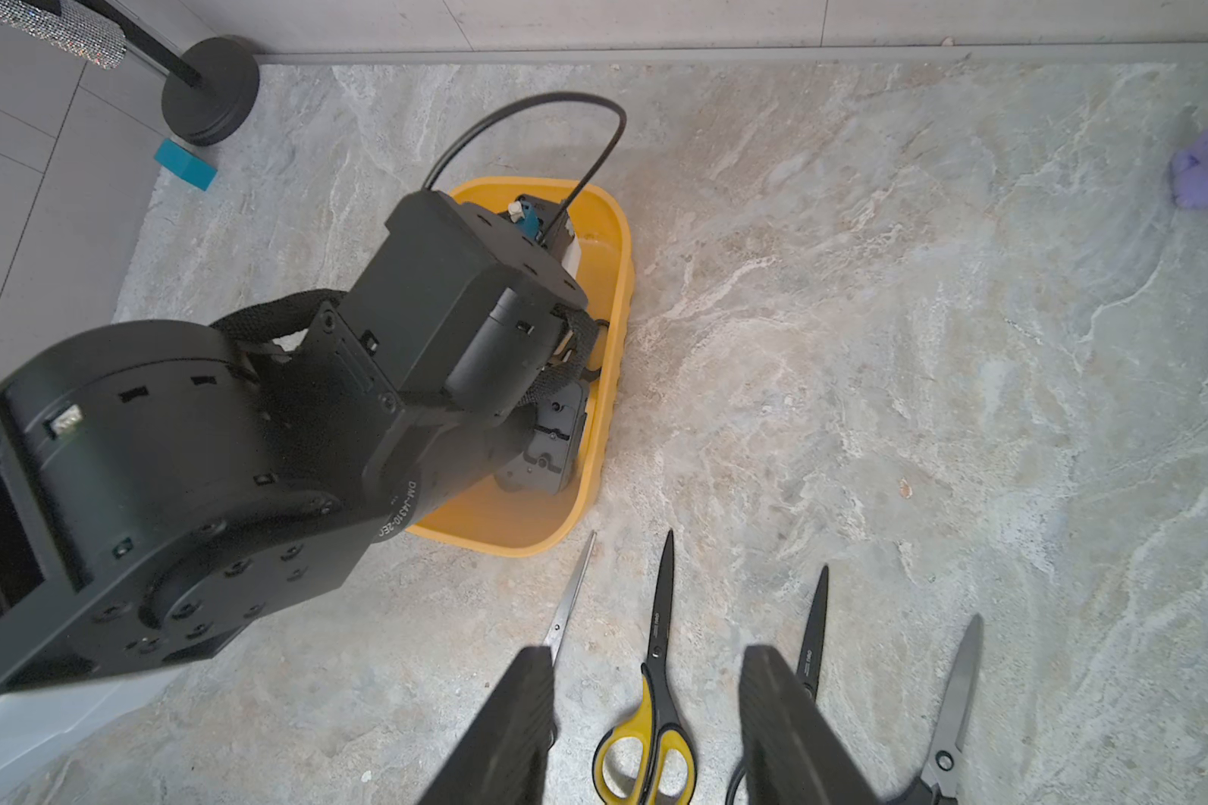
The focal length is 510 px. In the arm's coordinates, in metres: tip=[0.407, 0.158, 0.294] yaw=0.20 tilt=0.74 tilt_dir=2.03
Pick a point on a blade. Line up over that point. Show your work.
Blade: pixel (573, 585)
Where the gripper would land: (737, 554)
Error right in the picture ≈ -0.123 m
Error up in the picture ≈ -0.024 m
Picture right, in the arm's axes = (cos(yaw), sin(yaw)) = (cos(0.20), sin(0.20)) = (0.980, 0.199)
Picture up, in the arm's axes = (-sin(yaw), cos(yaw)) = (-0.199, 0.980)
Move = error right × picture right + error up × picture up = -0.123 × (0.980, 0.199) + (-0.024) × (-0.199, 0.980) = (-0.116, -0.048) m
Target = tip + move = (0.407, 0.158) + (-0.116, -0.048) = (0.291, 0.110) m
Length of the move = √((-0.116)² + (-0.048)²) = 0.126 m
Lined up already (within 0.02 m)? 0.126 ≥ 0.02, so no
